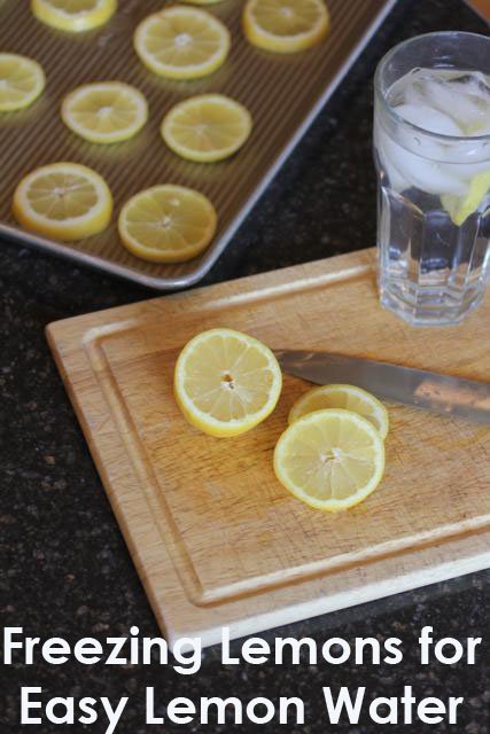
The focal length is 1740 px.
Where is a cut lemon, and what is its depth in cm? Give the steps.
Position in the image: (329, 459)
Edges: (274, 463), (383, 455)
Size in the image = sqrt((383 - 274)^2 + (463 - 455)^2) = 109 px
Real size ≈ 5.6 cm
Distance from the camera = focal length * real size / size in the image = 1740 * 5.6 / 109 = 89.4 cm
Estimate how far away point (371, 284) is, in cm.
100.4
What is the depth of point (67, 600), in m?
0.886
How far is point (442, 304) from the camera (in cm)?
98.5
